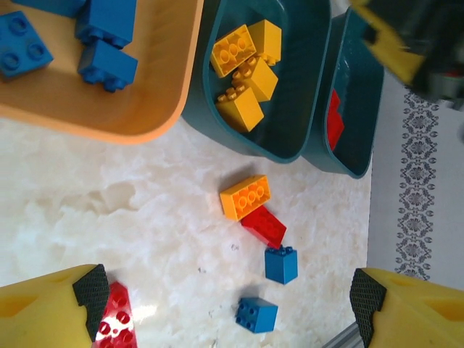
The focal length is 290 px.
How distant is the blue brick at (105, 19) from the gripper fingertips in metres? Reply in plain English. The straight-line distance between the gripper tips and the blue brick at (105, 19) is 0.199 metres.
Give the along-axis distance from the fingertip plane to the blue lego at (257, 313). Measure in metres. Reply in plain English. Looking down the gripper's axis, the fingertips are behind the blue lego at (257, 313) by 0.162 metres.
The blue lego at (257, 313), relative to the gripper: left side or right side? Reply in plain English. In the photo, the blue lego at (257, 313) is found to the right of the gripper.
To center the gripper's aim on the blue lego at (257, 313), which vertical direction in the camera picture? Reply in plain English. In the gripper's camera frame, the direction toward the blue lego at (257, 313) is down.
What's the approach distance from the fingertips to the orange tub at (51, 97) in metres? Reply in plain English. Depth-wise, along the approach, the orange tub at (51, 97) lies in front of the fingers by 0.139 metres.
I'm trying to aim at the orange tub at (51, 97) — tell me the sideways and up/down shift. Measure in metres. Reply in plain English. The gripper is lined up with the orange tub at (51, 97) once it moves 0.130 metres left and 0.033 metres up.
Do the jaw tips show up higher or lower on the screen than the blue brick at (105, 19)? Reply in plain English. The jaw tips are lower in the picture.
